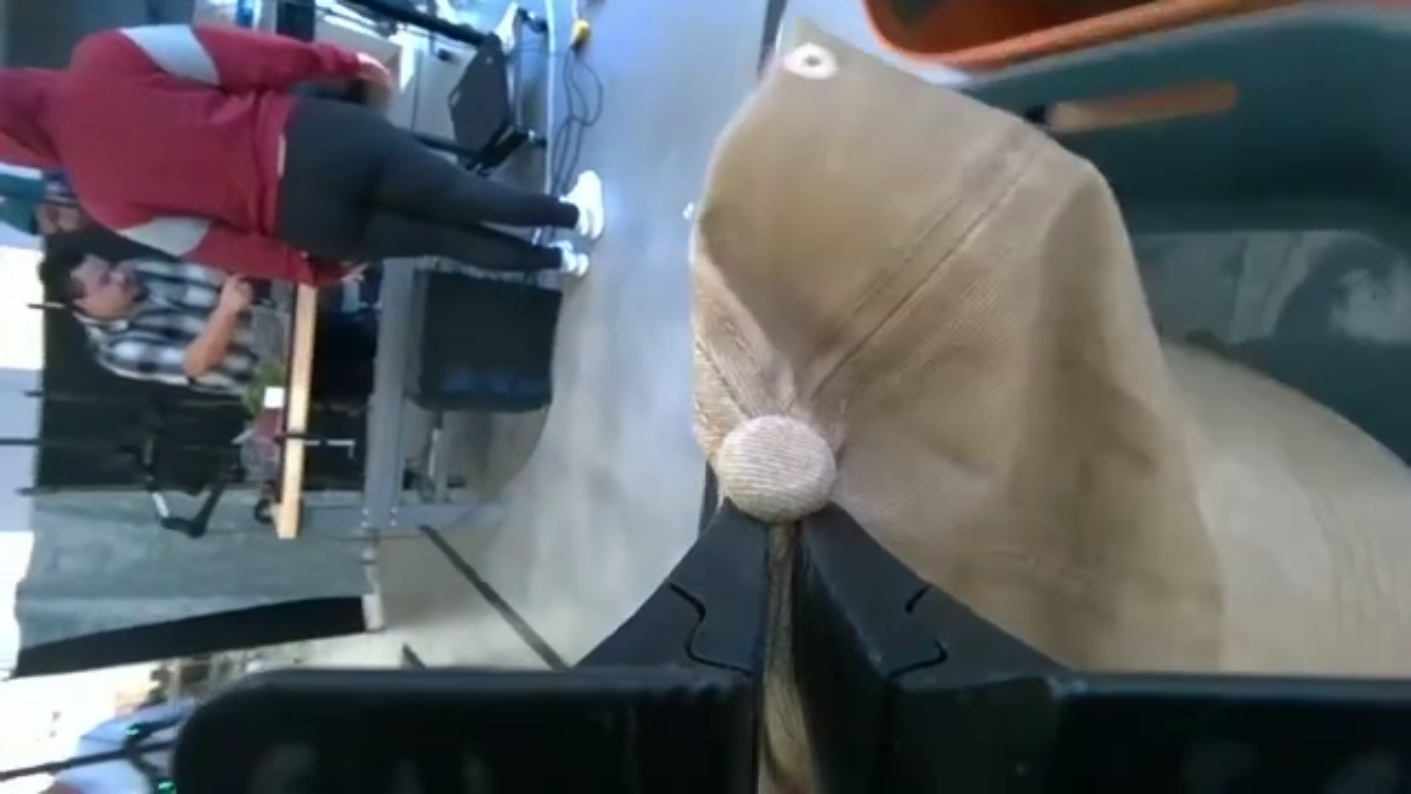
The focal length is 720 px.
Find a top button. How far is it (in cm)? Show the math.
Location: (777, 468)
Opposite edges: (715, 468), (834, 468)
Apparent size = 834 - 715 = 119 px
Actual size ~ 1.6 cm
Depth = focal length * actual size / apparent size = 720 * 1.6 / 119 = 9.7 cm
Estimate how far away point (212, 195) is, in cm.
184.5
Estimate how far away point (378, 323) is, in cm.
280.3
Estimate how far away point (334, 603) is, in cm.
409.0
